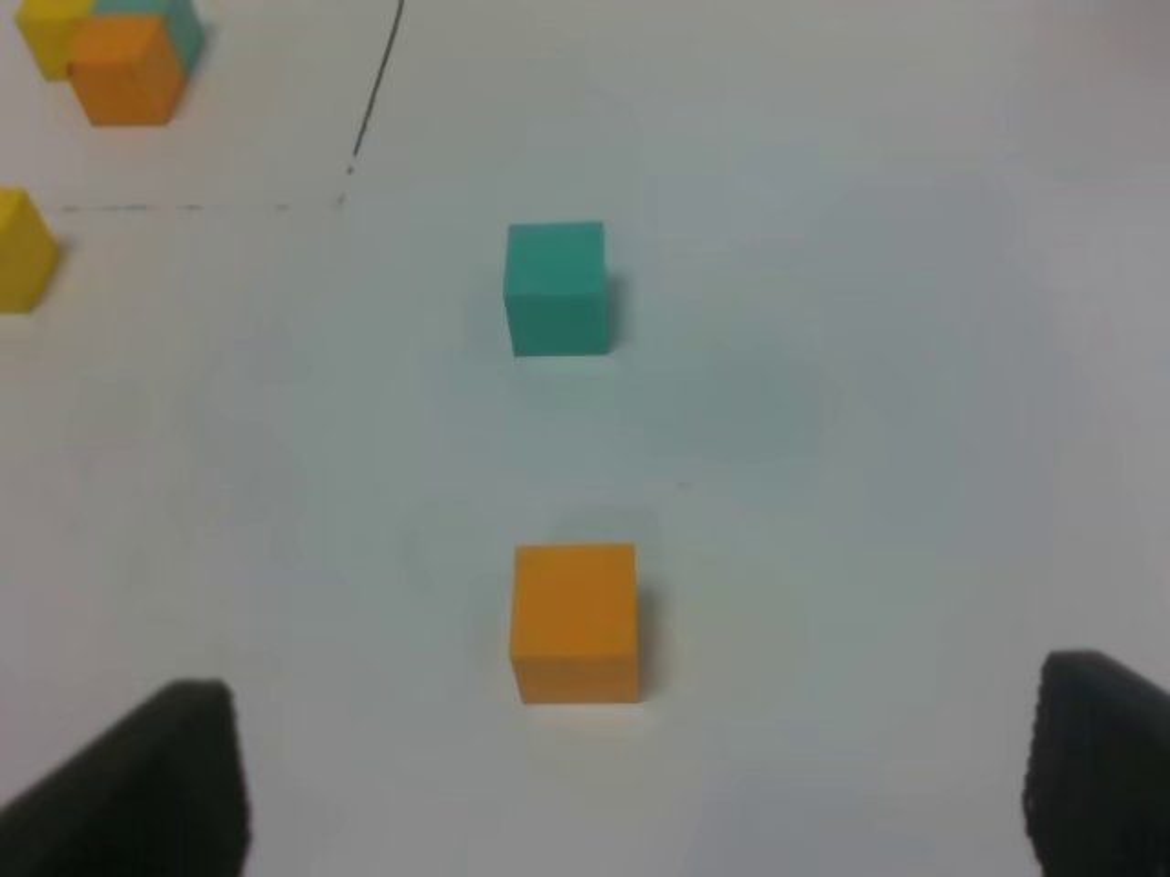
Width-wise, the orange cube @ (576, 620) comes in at 41 millimeters.
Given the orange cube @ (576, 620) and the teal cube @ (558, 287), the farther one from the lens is the teal cube.
